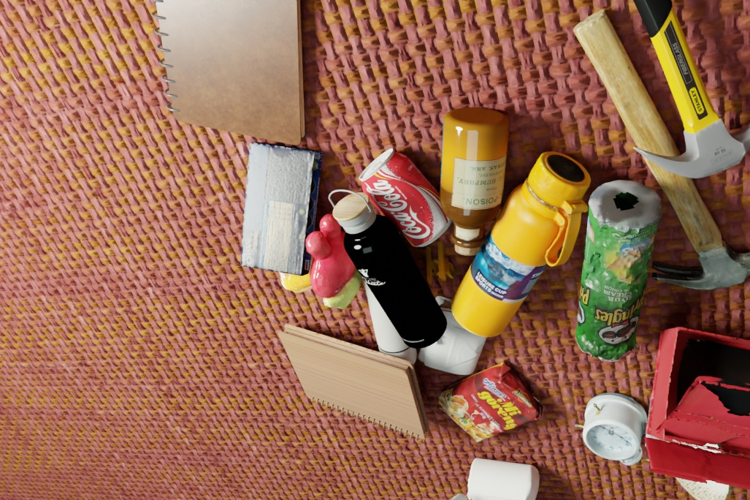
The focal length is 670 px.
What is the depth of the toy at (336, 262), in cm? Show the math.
Edges: (320, 220), (351, 301)
Actual size parallel to the image plane ≈ 10.7 cm
Size in pixels = √((351 - 320)² + (301 - 220)²) = 87 px
Depth = focal length × actual size / size in pixels = 670 × 10.7 / 87 = 82.4 cm
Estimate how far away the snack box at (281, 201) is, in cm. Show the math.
Edges: (286, 146), (273, 271)
Actual size parallel to the image plane ≈ 14.9 cm
Size in pixels = √((286 - 273)² + (271 - 146)²) = 126 px
Depth = focal length × actual size / size in pixels = 670 × 14.9 / 126 = 79.2 cm
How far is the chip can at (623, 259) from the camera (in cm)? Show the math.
Edges: (628, 180), (608, 360)
Actual size parallel to the image plane ≈ 19.7 cm
Size in pixels = √((628 - 608)² + (360 - 180)²) = 181 px
Depth = focal length × actual size / size in pixels = 670 × 19.7 / 181 = 72.9 cm
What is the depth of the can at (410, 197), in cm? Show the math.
Edges: (373, 160), (440, 237)
Actual size parallel to the image plane ≈ 11.6 cm
Size in pixels = √((440 - 373)² + (237 - 160)²) = 102 px
Depth = focal length × actual size / size in pixels = 670 × 11.6 / 102 = 76.2 cm
